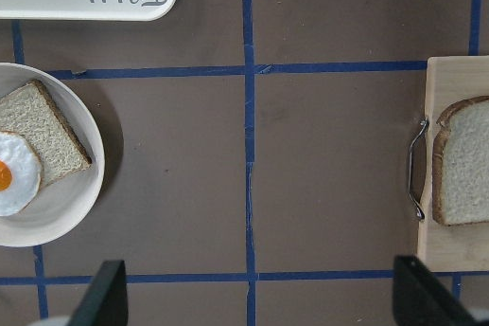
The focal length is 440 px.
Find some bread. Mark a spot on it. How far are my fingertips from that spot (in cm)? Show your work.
Where the fingertips would meet: pixel (256, 267), depth ≈ 16.0 cm
Bread: pixel (480, 141), depth ≈ 45.4 cm
Ahead = object depth - fingertip depth = 45.4 - 16.0 = 29.4 cm
Right of the fingertips ≈ 25.3 cm
Down from the fingertips ≈ -2.4 cm
Straight-line distance = √(ahead² + right² + down²) = √(29.4² + 25.3² + (-2.4)²) = 38.9 cm
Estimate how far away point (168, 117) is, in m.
0.48
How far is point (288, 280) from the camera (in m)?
0.51
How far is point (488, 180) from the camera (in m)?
0.46
